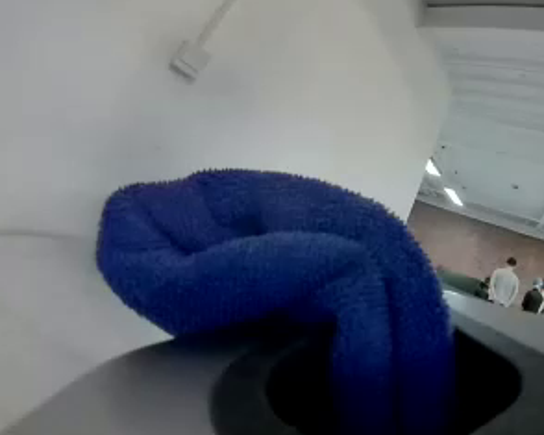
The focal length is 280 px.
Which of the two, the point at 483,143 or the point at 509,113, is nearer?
the point at 509,113

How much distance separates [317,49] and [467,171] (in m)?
3.467

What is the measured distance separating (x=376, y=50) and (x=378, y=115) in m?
0.361

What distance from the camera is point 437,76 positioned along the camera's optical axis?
162.8 centimetres

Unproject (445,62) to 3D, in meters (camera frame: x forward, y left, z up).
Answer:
(1.598, -1.249, 1.171)

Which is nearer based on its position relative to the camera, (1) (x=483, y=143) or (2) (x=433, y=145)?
(2) (x=433, y=145)

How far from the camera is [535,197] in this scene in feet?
9.168

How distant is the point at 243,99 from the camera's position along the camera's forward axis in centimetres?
92.0

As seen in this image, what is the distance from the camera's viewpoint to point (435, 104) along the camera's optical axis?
5.746ft

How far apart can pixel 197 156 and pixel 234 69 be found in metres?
0.301

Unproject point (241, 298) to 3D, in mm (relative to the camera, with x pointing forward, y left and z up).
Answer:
(77, 8, -21)

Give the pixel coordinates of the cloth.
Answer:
(271,247)

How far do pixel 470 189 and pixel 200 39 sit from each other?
15.439 feet

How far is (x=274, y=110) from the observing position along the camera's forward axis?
100.7 cm

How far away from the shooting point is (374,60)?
118.8 cm

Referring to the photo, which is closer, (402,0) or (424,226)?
(402,0)

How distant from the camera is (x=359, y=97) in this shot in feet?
4.062

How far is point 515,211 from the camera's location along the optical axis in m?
3.752
